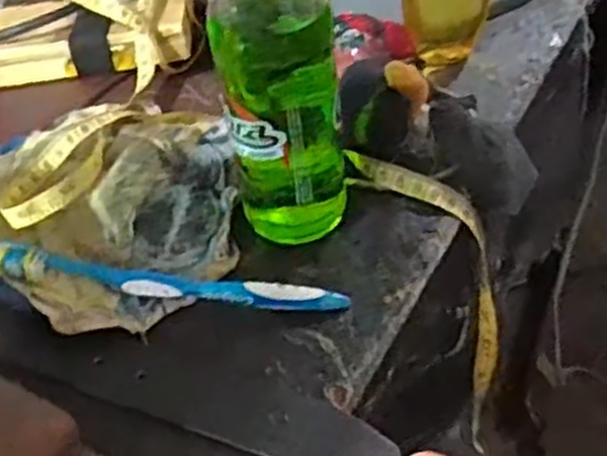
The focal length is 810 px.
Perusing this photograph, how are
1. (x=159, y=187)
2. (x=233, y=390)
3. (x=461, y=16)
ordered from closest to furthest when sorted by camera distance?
(x=233, y=390) → (x=159, y=187) → (x=461, y=16)

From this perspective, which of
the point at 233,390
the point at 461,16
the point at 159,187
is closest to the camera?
the point at 233,390

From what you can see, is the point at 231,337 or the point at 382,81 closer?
the point at 231,337

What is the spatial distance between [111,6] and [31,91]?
83mm

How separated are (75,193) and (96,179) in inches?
0.52

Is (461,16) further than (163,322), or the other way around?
(461,16)

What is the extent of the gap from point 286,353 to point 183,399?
5.2 cm

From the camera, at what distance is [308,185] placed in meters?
0.390

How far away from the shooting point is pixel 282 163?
0.376m

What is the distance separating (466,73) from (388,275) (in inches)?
6.37

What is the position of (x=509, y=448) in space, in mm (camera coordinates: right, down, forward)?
(285, 306, 1137)

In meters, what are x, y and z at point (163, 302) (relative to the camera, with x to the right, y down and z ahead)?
(-0.070, 0.037, 0.397)

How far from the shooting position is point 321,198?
401mm

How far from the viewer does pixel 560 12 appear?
52.9 centimetres

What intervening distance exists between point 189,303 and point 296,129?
0.104 metres

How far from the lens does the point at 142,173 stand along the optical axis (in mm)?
419

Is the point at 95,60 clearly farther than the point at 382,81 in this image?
Yes

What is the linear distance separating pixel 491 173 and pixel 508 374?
30.28 inches

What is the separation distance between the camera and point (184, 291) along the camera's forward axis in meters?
0.389

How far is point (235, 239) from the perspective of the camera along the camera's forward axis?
42.0 centimetres

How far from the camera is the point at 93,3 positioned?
48.8 cm

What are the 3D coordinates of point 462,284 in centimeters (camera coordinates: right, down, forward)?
(8.5, 3.1, 44.3)

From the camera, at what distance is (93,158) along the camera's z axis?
16.69 inches
